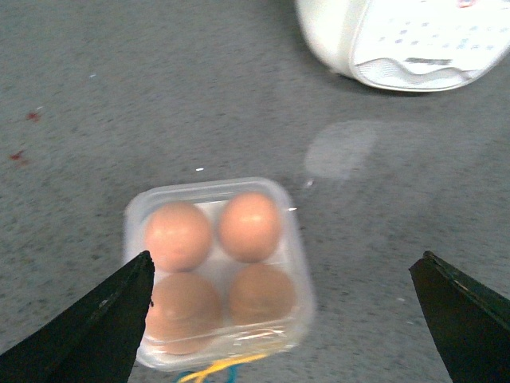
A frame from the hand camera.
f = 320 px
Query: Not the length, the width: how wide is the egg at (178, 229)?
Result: Looks like 3.7 centimeters.
